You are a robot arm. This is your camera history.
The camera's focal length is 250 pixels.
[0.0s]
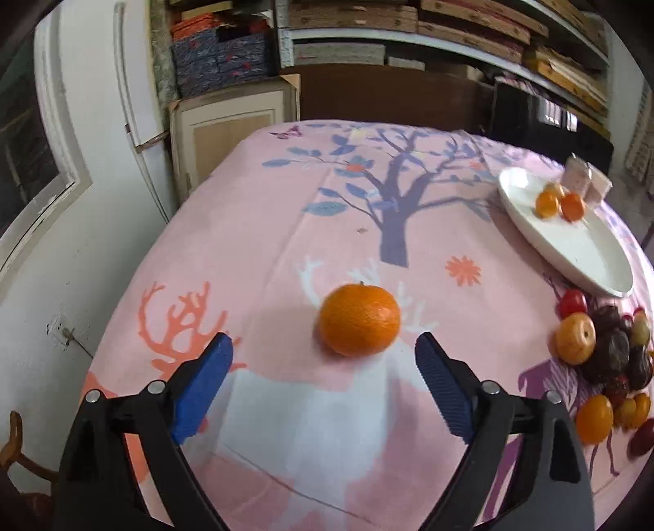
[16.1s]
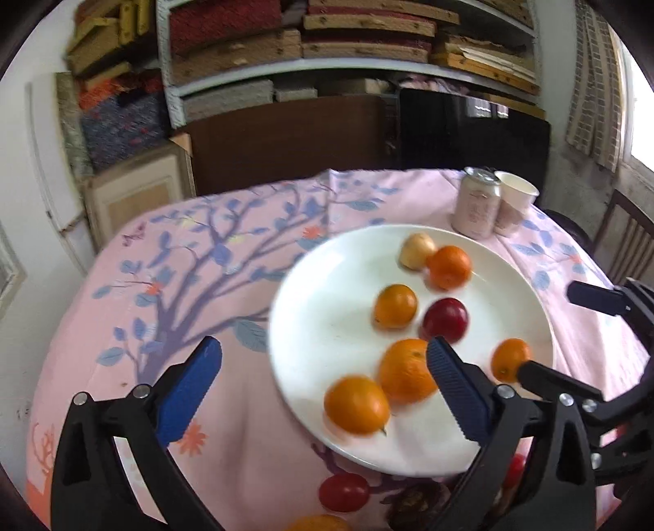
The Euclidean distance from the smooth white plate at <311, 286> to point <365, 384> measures 11.4 cm.
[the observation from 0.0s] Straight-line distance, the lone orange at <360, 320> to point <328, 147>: 33.8 cm.
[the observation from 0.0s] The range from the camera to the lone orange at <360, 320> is 12.4 cm.
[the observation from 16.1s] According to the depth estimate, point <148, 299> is 26.3 cm from the camera.
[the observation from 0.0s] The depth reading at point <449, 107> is 83.8 cm.
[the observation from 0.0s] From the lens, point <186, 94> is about 94.7 cm away.
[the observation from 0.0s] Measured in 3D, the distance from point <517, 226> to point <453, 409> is 23.8 cm.
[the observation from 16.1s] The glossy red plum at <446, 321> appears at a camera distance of 17.6 cm.
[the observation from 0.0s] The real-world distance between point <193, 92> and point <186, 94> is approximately 4.6 cm.
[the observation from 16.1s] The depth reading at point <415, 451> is 12.5 cm.
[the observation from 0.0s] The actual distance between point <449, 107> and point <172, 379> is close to 123.8 cm.
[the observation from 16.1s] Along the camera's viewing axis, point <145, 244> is 36.0 cm out.
